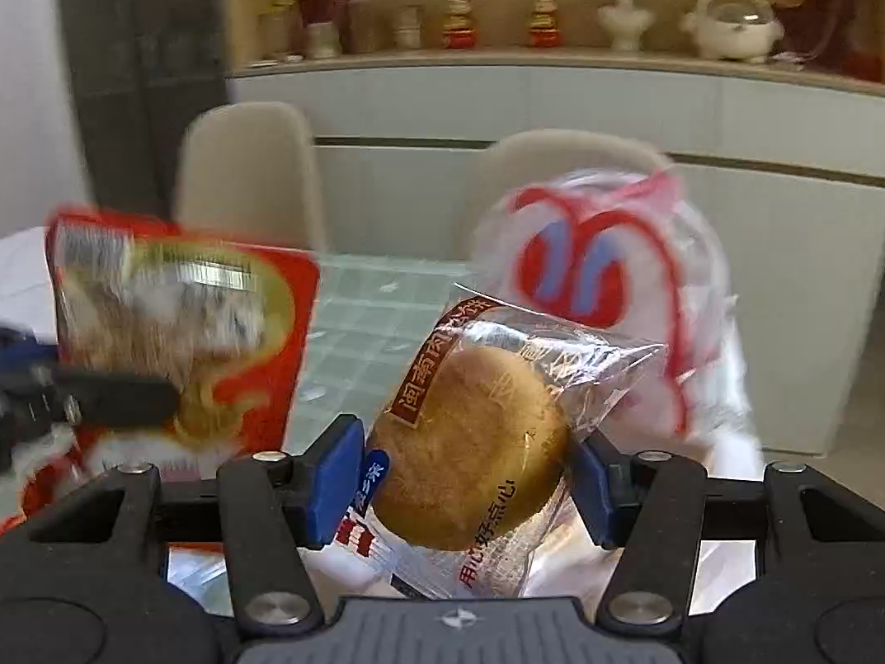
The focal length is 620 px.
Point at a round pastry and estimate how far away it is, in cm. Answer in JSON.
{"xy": [482, 455], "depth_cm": 12.0}
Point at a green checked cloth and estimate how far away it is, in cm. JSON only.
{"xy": [376, 307], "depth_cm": 68.5}
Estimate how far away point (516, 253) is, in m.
0.432
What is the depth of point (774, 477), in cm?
8.3
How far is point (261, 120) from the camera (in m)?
1.424
